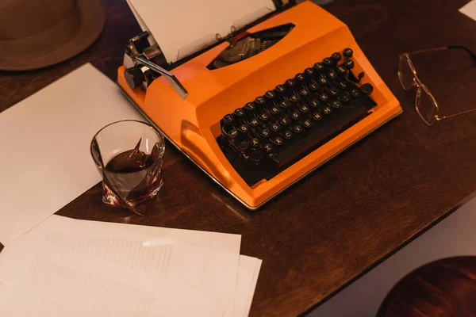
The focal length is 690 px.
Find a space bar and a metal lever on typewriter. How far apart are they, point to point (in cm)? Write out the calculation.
Space bar: pixel (321, 135), depth ≈ 93.0 cm
Metal lever on typewriter: pixel (152, 65), depth ≈ 92.1 cm
Gap in the image plane ≈ 24.6 cm
Depth gap = 93.0 - 92.1 = 0.9 cm
Total distance = √(gap in the image plane² + depth gap²) = √(24.6² + 0.9²) = 24.6 cm
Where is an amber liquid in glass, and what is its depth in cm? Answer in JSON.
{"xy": [134, 175], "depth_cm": 86.2}
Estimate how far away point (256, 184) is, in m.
0.89
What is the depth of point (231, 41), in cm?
99.5
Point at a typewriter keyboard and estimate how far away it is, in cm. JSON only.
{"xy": [294, 118], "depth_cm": 93.9}
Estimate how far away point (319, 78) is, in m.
0.99
